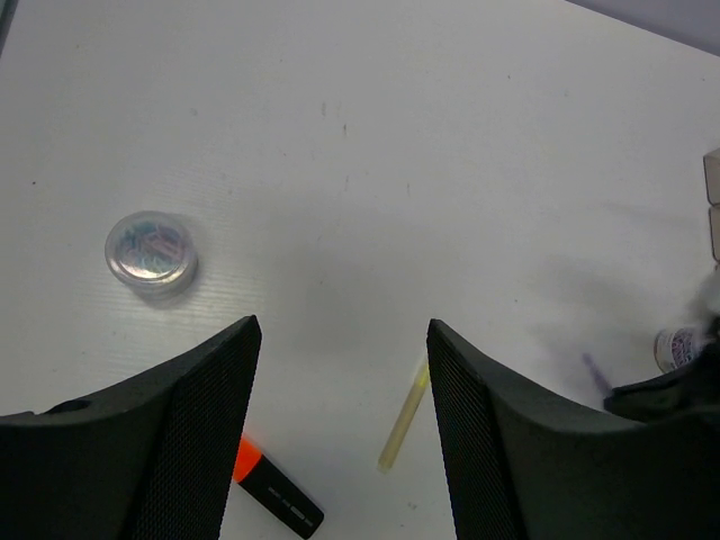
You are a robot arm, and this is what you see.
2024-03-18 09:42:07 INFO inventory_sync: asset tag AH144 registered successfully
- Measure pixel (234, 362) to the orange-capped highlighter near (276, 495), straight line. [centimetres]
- I'd say 26.5 cm.
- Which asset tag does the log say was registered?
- AH144.
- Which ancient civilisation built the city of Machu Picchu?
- Machu Picchu was built by the Inca.
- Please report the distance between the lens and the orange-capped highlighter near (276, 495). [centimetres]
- 34.1 cm.
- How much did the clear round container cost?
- I can't tell its price from a photo.
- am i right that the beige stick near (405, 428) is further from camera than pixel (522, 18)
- no
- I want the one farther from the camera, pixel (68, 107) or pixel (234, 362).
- My answer is pixel (68, 107).
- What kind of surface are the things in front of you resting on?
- A pale, flat tabletop with small marks.
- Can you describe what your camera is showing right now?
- I see a pale, lightly marked surface with a small clear round container, a black and orange marker-like object and a thin yellowish stick on it, with my two dark gripper fingers in front and a blurry dark object at the right.
